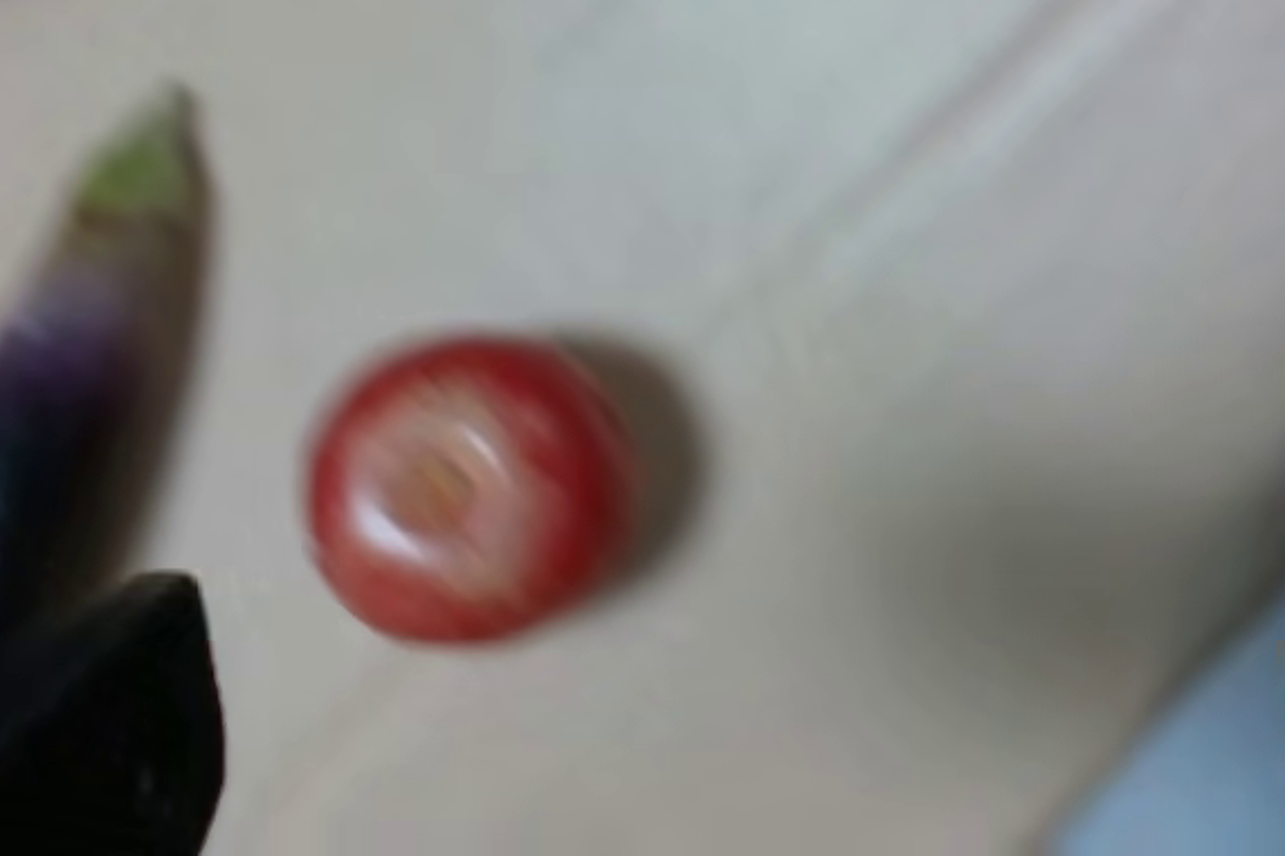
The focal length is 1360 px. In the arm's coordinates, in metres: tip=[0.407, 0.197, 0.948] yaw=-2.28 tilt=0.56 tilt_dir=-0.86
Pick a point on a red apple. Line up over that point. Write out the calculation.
Red apple: pixel (475, 486)
Going straight down, the gripper lands at: (644, 576)
Error right in the picture: about -0.038 m
Error up in the picture: about 0.021 m
Picture right, in the arm's axes = (cos(yaw), sin(yaw)) = (cos(-2.28), sin(-2.28)) = (-0.651, -0.759)
Picture up, in the arm's axes = (-sin(yaw), cos(yaw)) = (0.759, -0.651)
Move = error right * picture right + error up * picture up = -0.038 * (-0.651, -0.759) + 0.021 * (0.759, -0.651) = (0.041, 0.015) m
New position = tip + move = (0.407, 0.197) + (0.041, 0.015) = (0.448, 0.212) m
Length of the move = sqrt(0.041^2 + 0.015^2) = 0.044 m
Lined up before moving (within 0.02 m)? 0.044 >= 0.02, so no
